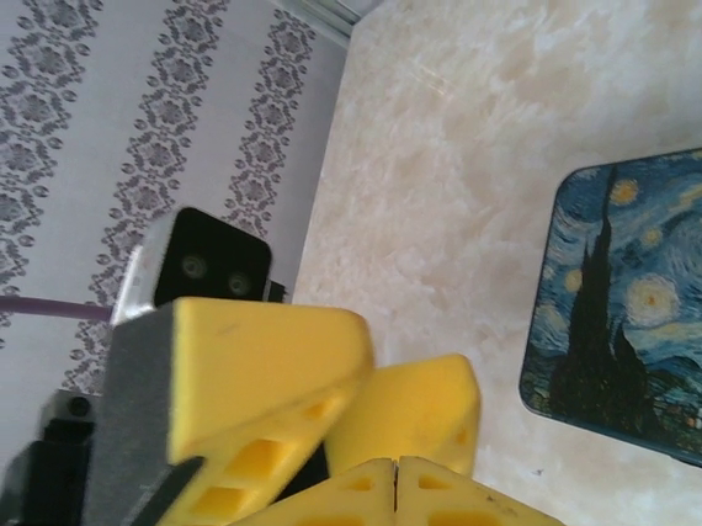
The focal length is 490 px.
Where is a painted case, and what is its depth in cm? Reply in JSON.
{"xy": [658, 345], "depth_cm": 20.1}
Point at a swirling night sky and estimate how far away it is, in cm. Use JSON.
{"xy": [698, 218], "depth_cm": 19.8}
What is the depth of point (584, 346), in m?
0.227
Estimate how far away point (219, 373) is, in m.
0.088
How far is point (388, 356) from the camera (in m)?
0.473
